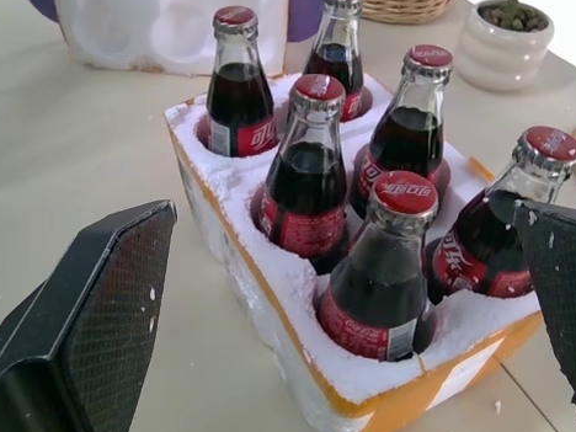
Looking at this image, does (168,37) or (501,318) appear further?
(168,37)

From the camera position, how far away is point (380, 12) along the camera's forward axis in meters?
0.672

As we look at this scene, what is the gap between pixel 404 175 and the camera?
0.685ft

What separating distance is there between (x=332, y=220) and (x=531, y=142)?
0.112 meters

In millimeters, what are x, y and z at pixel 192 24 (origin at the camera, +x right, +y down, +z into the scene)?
(-105, -212, 521)

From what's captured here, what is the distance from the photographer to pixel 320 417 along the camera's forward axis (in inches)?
10.61

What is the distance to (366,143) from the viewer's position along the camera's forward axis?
0.346 meters

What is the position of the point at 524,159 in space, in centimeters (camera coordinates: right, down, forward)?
(11.3, -2.7, 23.3)

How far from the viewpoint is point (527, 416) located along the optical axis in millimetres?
331

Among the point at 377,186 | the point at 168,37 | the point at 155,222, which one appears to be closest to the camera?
the point at 155,222

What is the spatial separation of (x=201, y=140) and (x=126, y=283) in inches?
11.50

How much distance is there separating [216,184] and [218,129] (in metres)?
0.045

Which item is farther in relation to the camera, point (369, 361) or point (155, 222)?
point (369, 361)

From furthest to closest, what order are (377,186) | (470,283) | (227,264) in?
(227,264)
(470,283)
(377,186)

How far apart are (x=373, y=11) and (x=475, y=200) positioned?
0.493m

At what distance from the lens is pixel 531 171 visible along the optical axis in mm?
232

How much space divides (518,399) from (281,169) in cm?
22.8

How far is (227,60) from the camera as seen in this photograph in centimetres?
30.4

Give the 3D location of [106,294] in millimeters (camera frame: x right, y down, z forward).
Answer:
(-26, 11, 69)

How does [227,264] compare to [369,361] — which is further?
[227,264]

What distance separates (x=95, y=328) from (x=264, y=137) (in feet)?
0.927

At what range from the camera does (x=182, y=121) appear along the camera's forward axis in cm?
34.8

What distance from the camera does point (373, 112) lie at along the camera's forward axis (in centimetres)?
37.3
